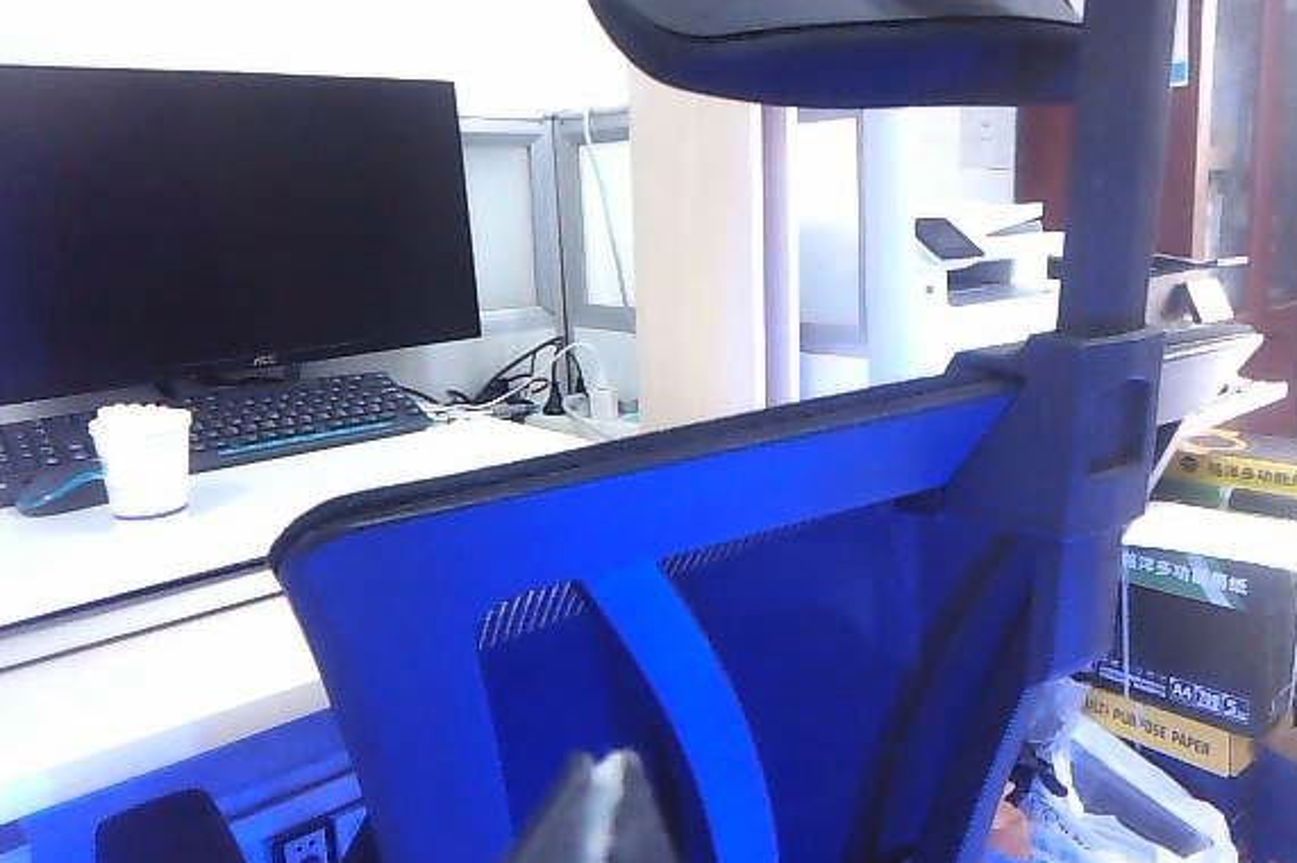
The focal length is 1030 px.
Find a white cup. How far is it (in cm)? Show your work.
Location: (139, 459)
Endpoints: (140, 405), (140, 518)
Span in the image = 518 - 405 = 113 px
Actual span ≈ 9.5 cm
Distance from the camera = focal length * actual span / span in the image = 1030 * 9.5 / 113 = 86.6 cm
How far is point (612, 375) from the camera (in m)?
1.442
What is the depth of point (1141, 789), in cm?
145.0
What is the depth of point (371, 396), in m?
1.178
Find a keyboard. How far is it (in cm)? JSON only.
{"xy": [260, 419], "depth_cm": 109.2}
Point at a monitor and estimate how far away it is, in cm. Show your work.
Location: (214, 216)
Endpoints: (221, 73), (221, 373)
Span in the image = 373 - 73 = 300 px
Actual span ≈ 32.7 cm
Distance from the camera = focal length * actual span / span in the image = 1030 * 32.7 / 300 = 112.3 cm
